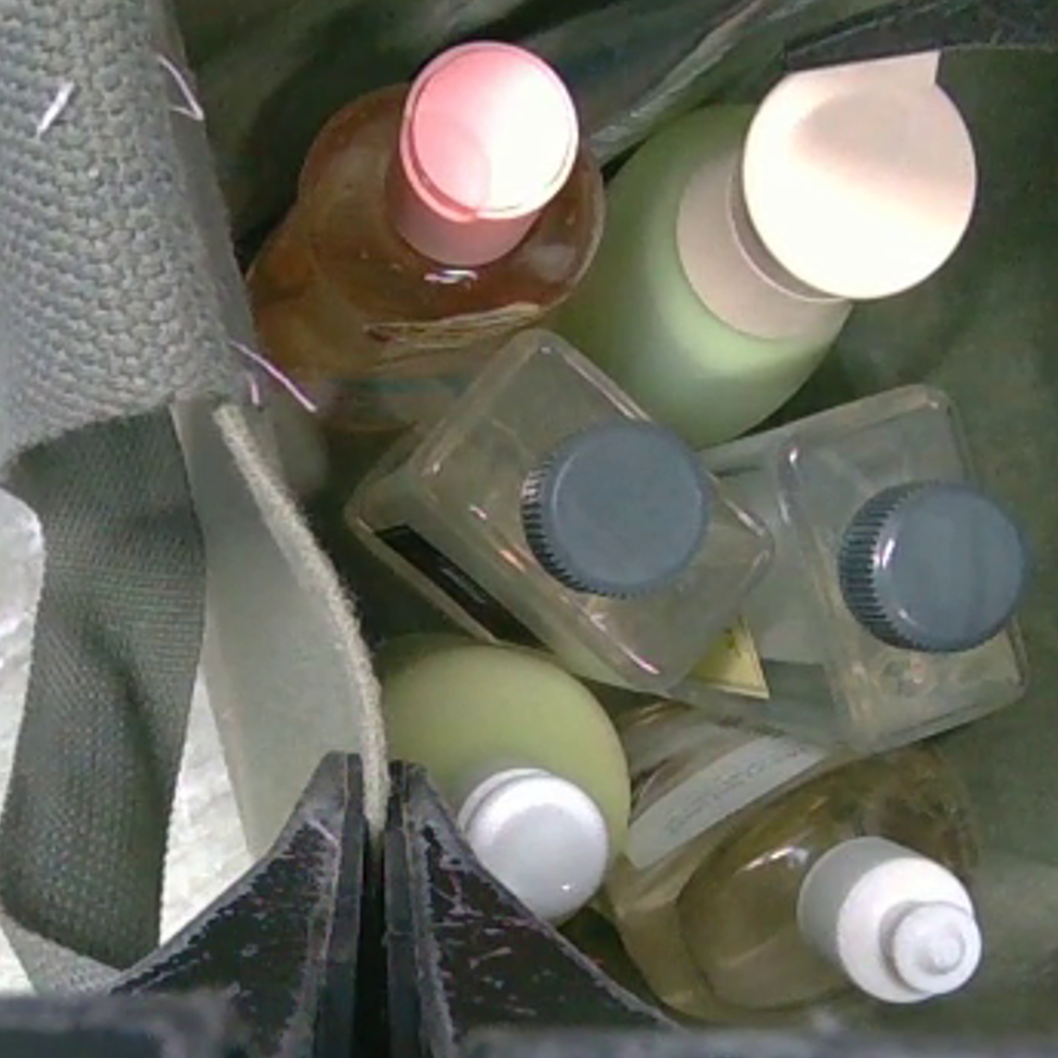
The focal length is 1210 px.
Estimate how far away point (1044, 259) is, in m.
0.27
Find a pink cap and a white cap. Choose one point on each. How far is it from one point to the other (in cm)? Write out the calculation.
Pink cap: pixel (493, 118), depth ≈ 20.4 cm
White cap: pixel (890, 914), depth ≈ 23.4 cm
Gap across the image ≈ 16.4 cm
Depth gap = 23.4 - 20.4 = 3.0 cm
Straight-line distance = √(gap across the image² + depth gap²) = √(16.4² + 3.0²) = 16.7 cm
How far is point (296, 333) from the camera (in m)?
0.29
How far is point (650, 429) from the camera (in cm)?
23.3
